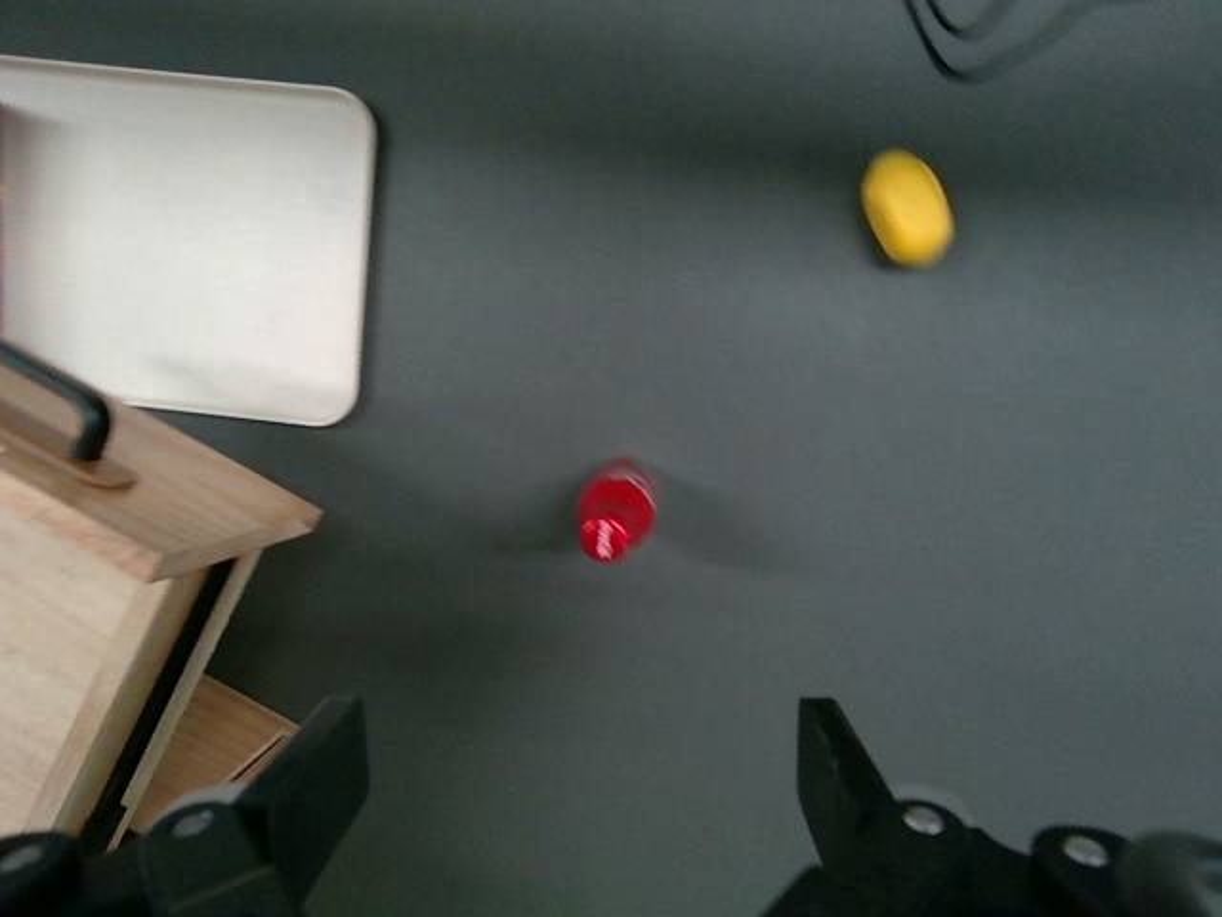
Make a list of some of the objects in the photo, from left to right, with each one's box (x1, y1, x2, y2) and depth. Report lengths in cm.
1. white tray: [0, 55, 376, 426], 60.4 cm
2. wooden box: [0, 365, 319, 846], 44.2 cm
3. red bottle: [577, 458, 657, 564], 45.4 cm
4. yellow lemon: [861, 149, 955, 267], 52.3 cm

